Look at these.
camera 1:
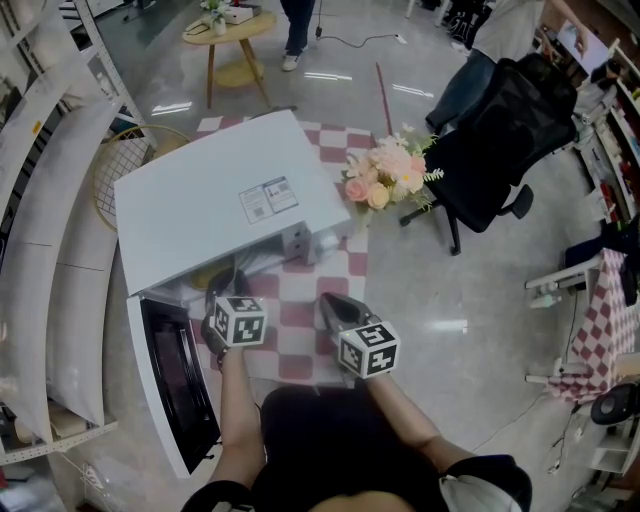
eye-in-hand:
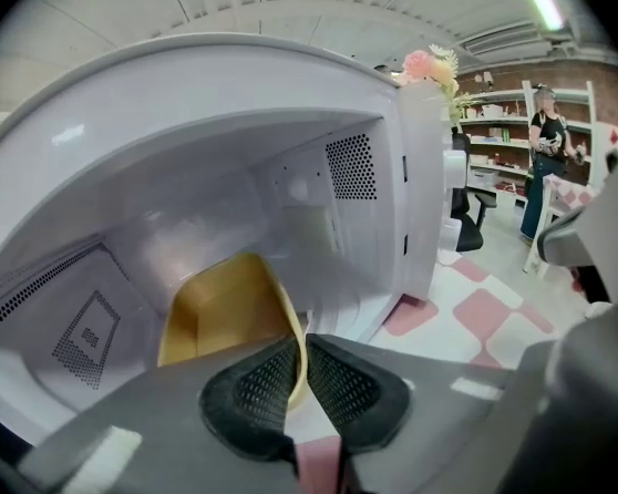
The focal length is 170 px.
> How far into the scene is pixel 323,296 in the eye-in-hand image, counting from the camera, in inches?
7.6in
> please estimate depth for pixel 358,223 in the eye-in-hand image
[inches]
6.4in
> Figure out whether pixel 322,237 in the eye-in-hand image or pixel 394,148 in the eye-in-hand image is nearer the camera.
Pixel 394,148 in the eye-in-hand image
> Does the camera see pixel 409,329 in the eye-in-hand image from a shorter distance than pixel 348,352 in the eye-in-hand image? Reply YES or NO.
NO
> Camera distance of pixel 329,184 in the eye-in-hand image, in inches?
6.5in
